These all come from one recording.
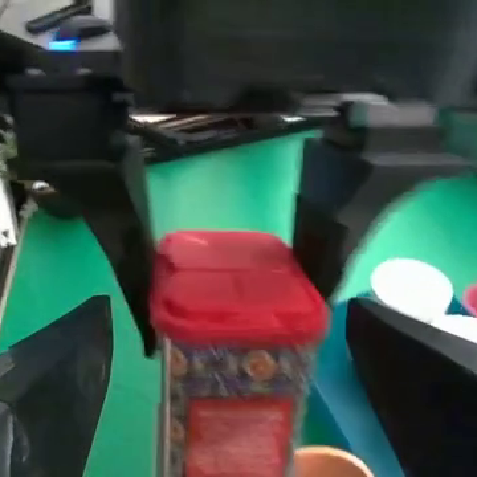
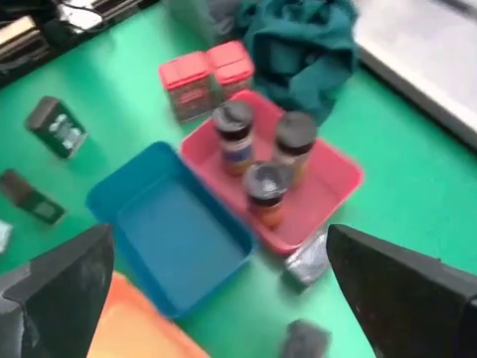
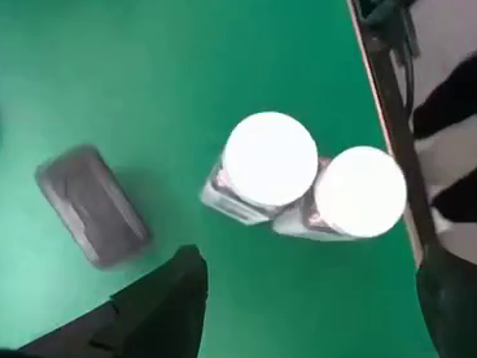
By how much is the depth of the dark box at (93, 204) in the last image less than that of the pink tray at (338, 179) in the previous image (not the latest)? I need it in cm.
18.3 centimetres
